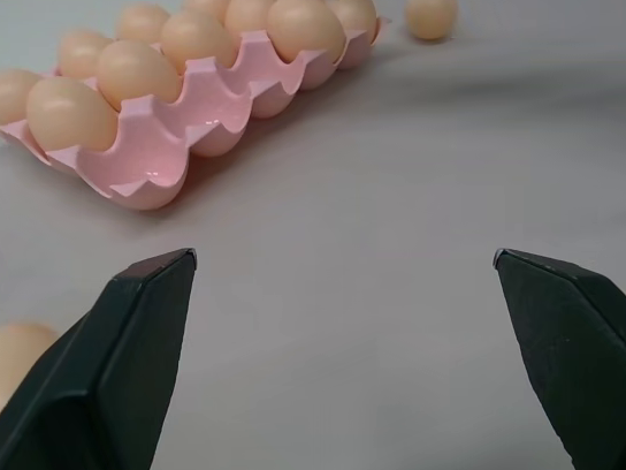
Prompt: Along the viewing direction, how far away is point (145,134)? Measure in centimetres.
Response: ~22.1 cm

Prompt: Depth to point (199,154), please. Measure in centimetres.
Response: ~23.3 cm

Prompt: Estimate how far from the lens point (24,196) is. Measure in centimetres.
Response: ~23.1 cm

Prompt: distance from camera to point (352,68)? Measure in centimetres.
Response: ~32.4 cm

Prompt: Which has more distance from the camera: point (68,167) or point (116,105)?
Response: Point (116,105)

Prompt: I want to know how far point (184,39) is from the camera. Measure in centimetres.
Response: ~25.6 cm

